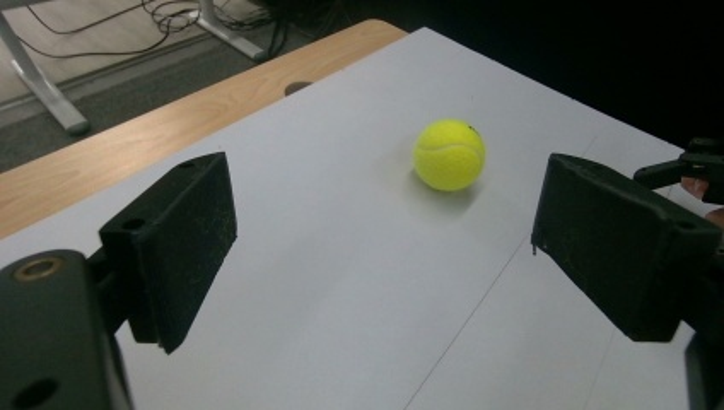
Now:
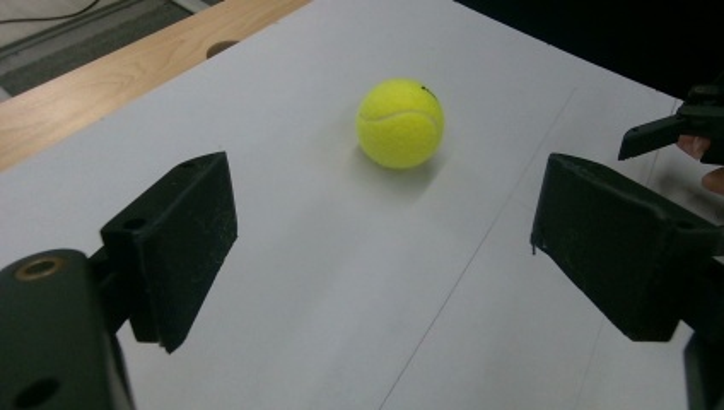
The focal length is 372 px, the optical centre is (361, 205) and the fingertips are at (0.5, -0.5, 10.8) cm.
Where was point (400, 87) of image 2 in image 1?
[452, 125]
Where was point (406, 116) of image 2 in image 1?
[456, 148]
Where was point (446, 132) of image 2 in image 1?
[486, 164]
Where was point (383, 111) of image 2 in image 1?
[438, 143]
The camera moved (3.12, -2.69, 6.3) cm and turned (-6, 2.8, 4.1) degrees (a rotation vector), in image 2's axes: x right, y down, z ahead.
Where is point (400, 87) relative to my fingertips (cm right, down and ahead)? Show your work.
Same point in image 1: (452, 125)
Lens distortion: small
Without the rotation = (452, 125) rotated by (6, -2.8, -4.1) degrees = (428, 78)
Parallax in x = 428 - 400 = 28 px
Pixels from centre = 428 - 361 = 67 px
Depth = (focal length × move right - pixels from centre × move ahead) / parallax = (372 × 3.12 - 67 × 6.3) / 28 = (1160.64 - 422.1) / 28 = 738.54 / 28 = 26.4 cm
Right of the camera = (x - centre x) × depth / focal length = (400 - 361) × 26.4 / 372 = 2.8 cm
Down from the camera = (y - centre y) × depth / focal length = (87 - 205) × 26.4 / 372 = -8.4 cm
From the fingertips = (right, down, depth) - fingertips = (2.8, -8.4, 26.4) - (0.5, -0.5, 10.8) = (2.3, -7.9, 15.6) cm
Is that point where the fingertips would close? no
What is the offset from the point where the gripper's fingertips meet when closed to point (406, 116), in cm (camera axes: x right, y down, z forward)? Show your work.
Same point in image 1: (456, 148)
Lens distortion: small
Without the rotation = (456, 148) rotated by (6, -2.8, -4.1) degrees = (433, 102)
Parallax in x = 433 - 406 = 27 px
Pixels from centre = 433 - 361 = 72 px
Depth = (focal length × move right - pixels from centre × move ahead) / parallax = (372 × 3.12 - 72 × 6.3) / 27 = (1160.64 - 453.6) / 27 = 707.04 / 27 = 26.2 cm
Right of the camera = (x - centre x) × depth / focal length = (406 - 361) × 26.2 / 372 = 3.2 cm
Down from the camera = (y - centre y) × depth / focal length = (116 - 205) × 26.2 / 372 = -6.3 cm
From the fingertips = (right, down, depth) - fingertips = (3.2, -6.3, 26.2) - (0.5, -0.5, 10.8) = (2.7, -5.8, 15.4) cm
Is that point where the fingertips would close? no
